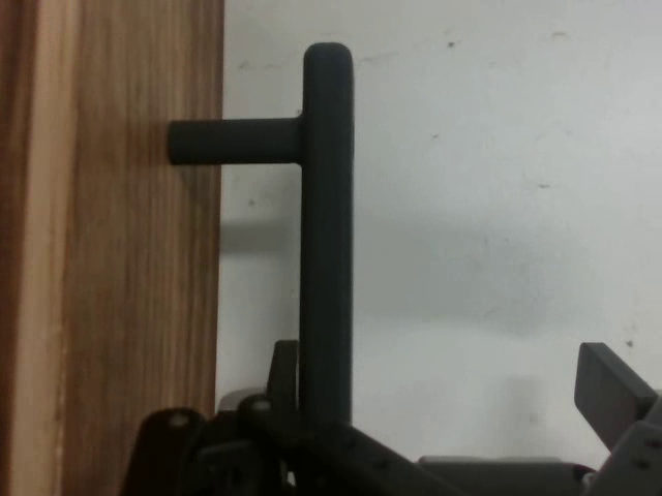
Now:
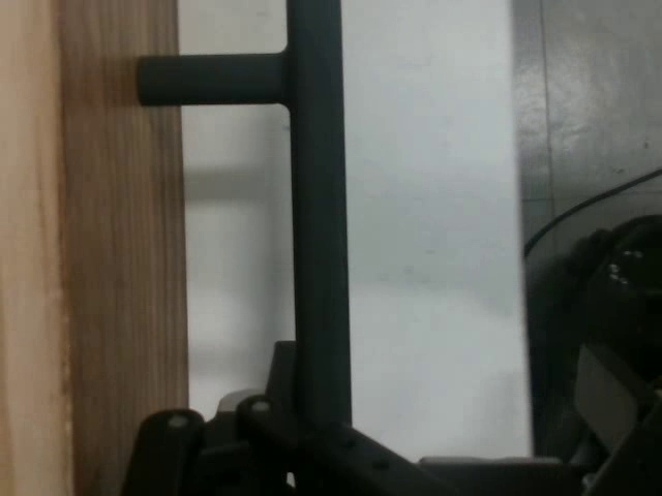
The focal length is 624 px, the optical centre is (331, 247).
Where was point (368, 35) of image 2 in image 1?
out of view
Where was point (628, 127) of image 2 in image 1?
out of view
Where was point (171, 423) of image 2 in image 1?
on the gripper
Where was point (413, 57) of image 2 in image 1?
out of view
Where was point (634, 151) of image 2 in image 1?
out of view
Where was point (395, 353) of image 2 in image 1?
out of view
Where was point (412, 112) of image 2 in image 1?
out of view
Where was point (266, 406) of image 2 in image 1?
on the gripper
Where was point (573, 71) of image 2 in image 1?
out of view
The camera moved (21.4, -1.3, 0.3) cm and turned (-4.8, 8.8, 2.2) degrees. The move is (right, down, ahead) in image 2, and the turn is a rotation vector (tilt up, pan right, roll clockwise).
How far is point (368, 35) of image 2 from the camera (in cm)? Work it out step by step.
Match in image 1: out of view, so can't triangulate
Estimated depth ≈ 25.5 cm
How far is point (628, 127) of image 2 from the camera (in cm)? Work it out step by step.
Match in image 1: out of view, so can't triangulate
Estimated depth ≈ 80.5 cm
